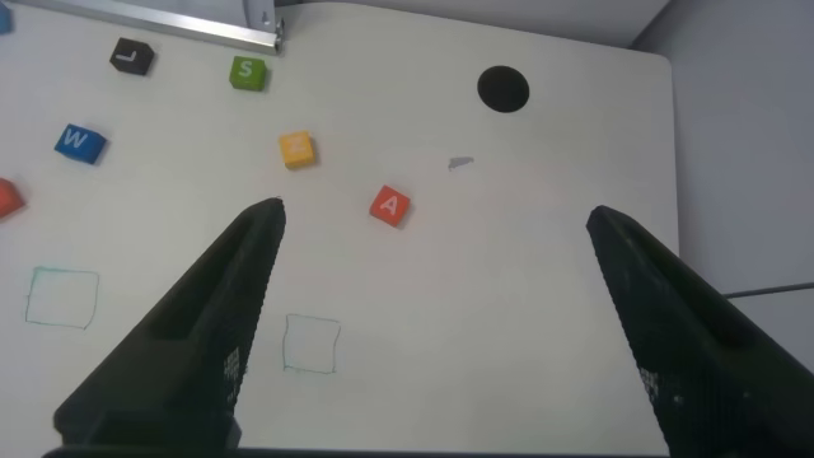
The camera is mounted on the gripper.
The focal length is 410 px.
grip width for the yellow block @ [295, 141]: 3 centimetres.
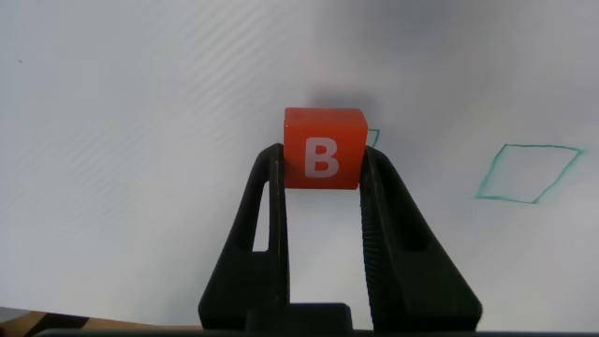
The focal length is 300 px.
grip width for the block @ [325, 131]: 3 centimetres.
